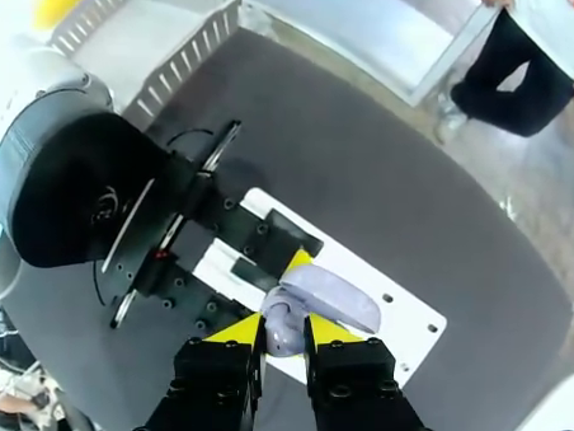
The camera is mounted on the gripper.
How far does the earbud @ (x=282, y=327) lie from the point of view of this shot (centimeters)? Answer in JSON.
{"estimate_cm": 10.6}
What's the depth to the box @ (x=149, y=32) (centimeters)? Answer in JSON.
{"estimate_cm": 33.1}
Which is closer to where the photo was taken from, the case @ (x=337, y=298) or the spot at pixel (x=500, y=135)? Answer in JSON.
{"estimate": "case @ (x=337, y=298)"}
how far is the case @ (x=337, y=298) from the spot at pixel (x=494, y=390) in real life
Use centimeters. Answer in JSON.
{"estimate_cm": 44.4}
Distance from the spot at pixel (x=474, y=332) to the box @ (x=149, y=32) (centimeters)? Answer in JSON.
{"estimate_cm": 68.7}
